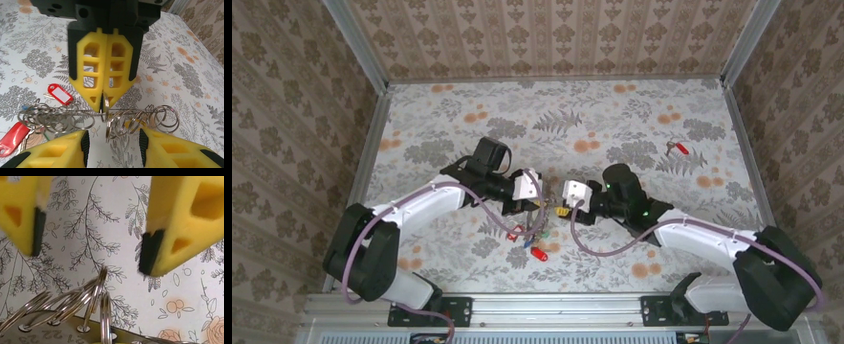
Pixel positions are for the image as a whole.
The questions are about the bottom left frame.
<question>Which is the closer of the two, the spot at pixel (95, 332) or the spot at pixel (167, 310)?</question>
<answer>spot at pixel (95, 332)</answer>
<question>Work out how far the spot at pixel (80, 233) is from the camera's viewpoint. I need it in millimeters. A rough figure will do. Number only.</question>
<answer>256</answer>
<question>delta depth the spot at pixel (52, 201) vs the spot at pixel (14, 212)? I need it in millimeters. A rough figure will do. Number only.</question>
<answer>198</answer>
<question>Please estimate how far the spot at pixel (14, 212) lies from the spot at pixel (80, 233). I need it in millimeters. A rough figure will do. Number only.</question>
<answer>178</answer>
<question>How far does the camera sit from the spot at pixel (46, 274)? I need it in millimeters. A rough figure will do. Number only.</question>
<answer>241</answer>
<question>What's the spatial distance between the spot at pixel (95, 332) and the spot at pixel (52, 201)? I need it in millimeters. A rough figure will do. Number only.</question>
<answer>211</answer>
<question>Give me the range from the camera to the spot at pixel (78, 268). I need it in millimeters. A rough figure will do. Number only.</question>
<answer>240</answer>
<question>Judging from the image, how far is the spot at pixel (46, 274) from the spot at pixel (78, 268)? I need it in millimeters. A rough figure will do. Number only.</question>
<answer>28</answer>
